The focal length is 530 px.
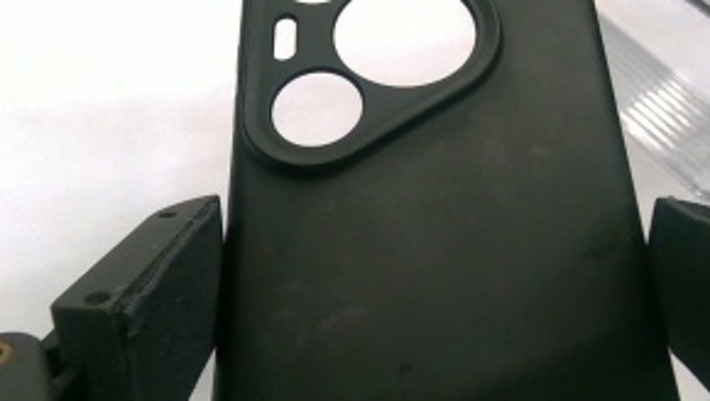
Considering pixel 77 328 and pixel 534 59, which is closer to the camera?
pixel 77 328

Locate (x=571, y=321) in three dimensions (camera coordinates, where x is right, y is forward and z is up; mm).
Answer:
(34, 81, -19)

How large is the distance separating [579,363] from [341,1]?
78 mm

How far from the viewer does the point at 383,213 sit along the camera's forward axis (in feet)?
0.295

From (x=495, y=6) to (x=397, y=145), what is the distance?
0.034 meters

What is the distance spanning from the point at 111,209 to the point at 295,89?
9.8 cm

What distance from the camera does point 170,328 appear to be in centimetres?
7.3

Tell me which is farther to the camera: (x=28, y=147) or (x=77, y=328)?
(x=28, y=147)

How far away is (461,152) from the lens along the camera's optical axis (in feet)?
0.305

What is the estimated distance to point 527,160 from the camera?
0.091 meters

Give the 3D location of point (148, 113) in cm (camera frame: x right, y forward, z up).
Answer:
(-8.0, 21.0, 3.3)

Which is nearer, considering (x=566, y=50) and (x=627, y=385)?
(x=627, y=385)

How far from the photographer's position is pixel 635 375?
7.7cm

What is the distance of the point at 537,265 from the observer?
8.4 centimetres

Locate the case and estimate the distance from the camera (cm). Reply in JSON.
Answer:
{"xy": [437, 257], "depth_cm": 8.6}

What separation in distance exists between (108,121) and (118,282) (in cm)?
15.4

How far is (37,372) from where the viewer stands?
2.35 inches

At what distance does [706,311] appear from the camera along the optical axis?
76mm
